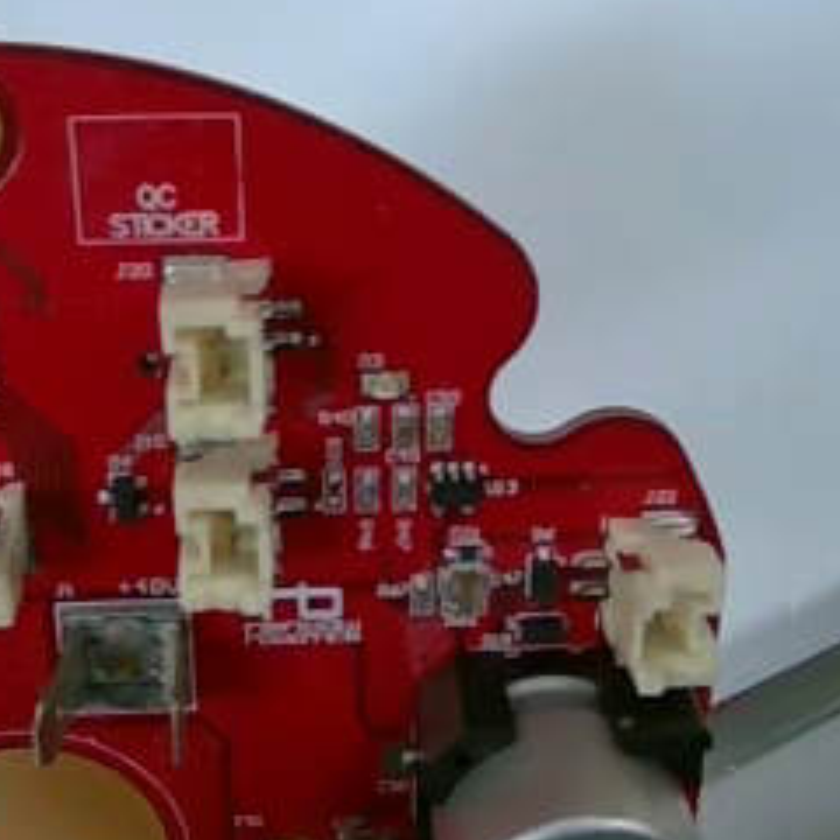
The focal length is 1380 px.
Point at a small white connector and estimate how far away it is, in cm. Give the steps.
Position in the image: (659, 610)
Endpoints: (659, 695), (666, 527)
Size in the image = √((666 - 659)² + (695 - 527)²) = 168 px
Real size ≈ 1.1 cm
Depth = focal length × real size / size in the image = 1380 × 1.1 / 168 = 9.0 cm
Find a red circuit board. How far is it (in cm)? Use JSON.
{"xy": [390, 320], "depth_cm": 8.9}
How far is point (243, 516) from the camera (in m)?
0.08
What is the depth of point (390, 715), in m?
0.10
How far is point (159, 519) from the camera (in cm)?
9.3
